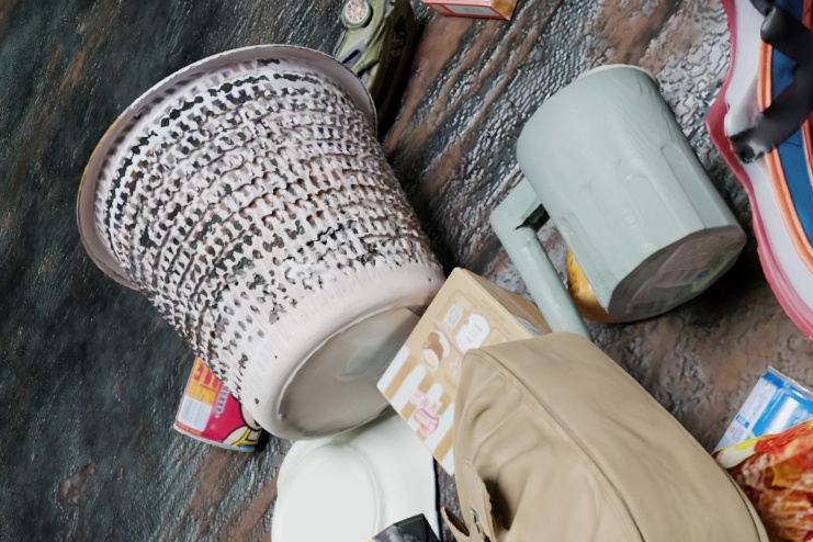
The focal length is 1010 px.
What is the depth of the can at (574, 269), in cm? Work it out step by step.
Opposite edges: (626, 64), (583, 318)
True size ≈ 15.4 cm
Size in pixels = sqrt((626 - 583)^2 + (318 - 64)^2) = 258 px
Depth = focal length * true size / size in pixels = 1010 * 15.4 / 258 = 60.3 cm
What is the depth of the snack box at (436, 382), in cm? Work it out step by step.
Opposite edges: (516, 294), (417, 437)
True size ≈ 10.7 cm
Size in pixels = sqrt((516 - 417)^2 + (437 - 294)^2) = 174 px
Depth = focal length * true size / size in pixels = 1010 * 10.7 / 174 = 62.1 cm
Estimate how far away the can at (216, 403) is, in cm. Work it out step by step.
Opposite edges: (179, 404), (266, 437)
True size ≈ 7.4 cm
Size in pixels = sqrt((266 - 179)^2 + (437 - 404)^2) = 93 px
Depth = focal length * true size / size in pixels = 1010 * 7.4 / 93 = 80.4 cm
